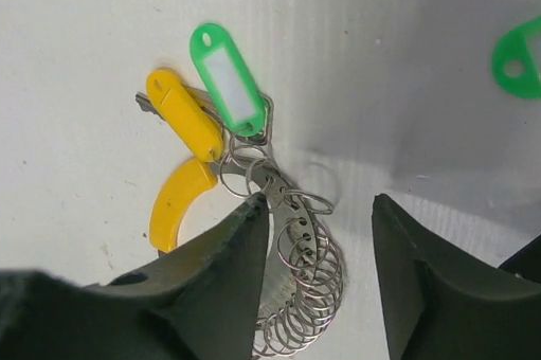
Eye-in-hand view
> which direction does the yellow-tagged key at pixel (173, 102) have to move sideways to be centered in the pic?
right
> gripper right or left of the green-tagged key at pixel (218, 59)?
right
